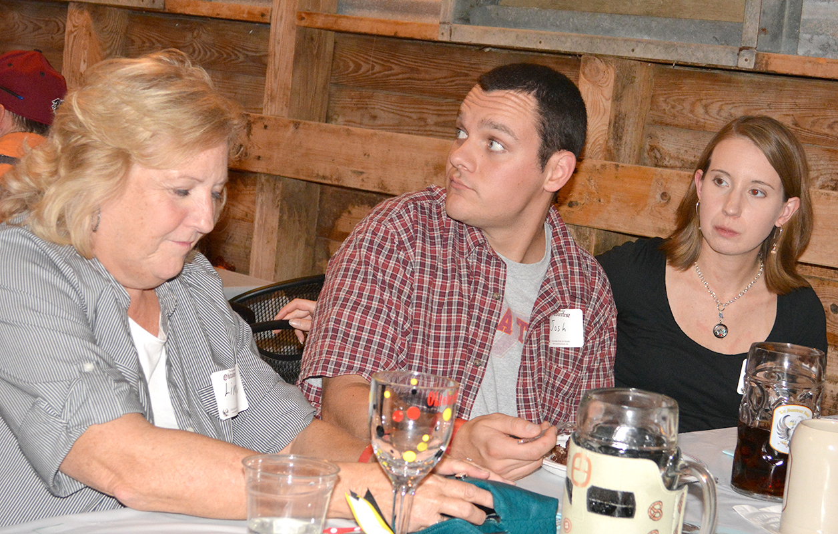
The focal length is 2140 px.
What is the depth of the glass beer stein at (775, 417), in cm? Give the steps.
Opposite edges: (789, 343), (767, 500)
Actual size ≈ 20.3 cm
Size in pixels = √((789 − 767)² + (500 − 343)²) = 159 px
Depth = focal length × actual size / size in pixels = 2140 × 20.3 / 159 = 273.2 cm
